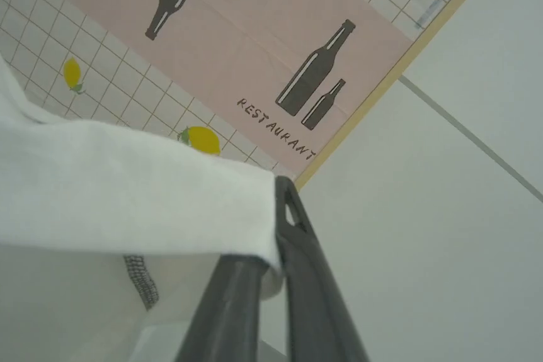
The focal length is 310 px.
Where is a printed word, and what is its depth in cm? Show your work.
Location: (254, 113)
Edge pixels: (239, 100), (311, 157)
Span in pixels = sqrt((311 - 239)^2 + (157 - 100)^2) = 92 px
True span: about 17.0 cm
Distance = focal length * true span / span in pixels = 310 * 17.0 / 92 = 57.3 cm
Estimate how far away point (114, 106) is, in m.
0.592
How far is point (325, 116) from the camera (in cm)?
55.7
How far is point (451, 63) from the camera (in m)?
0.669
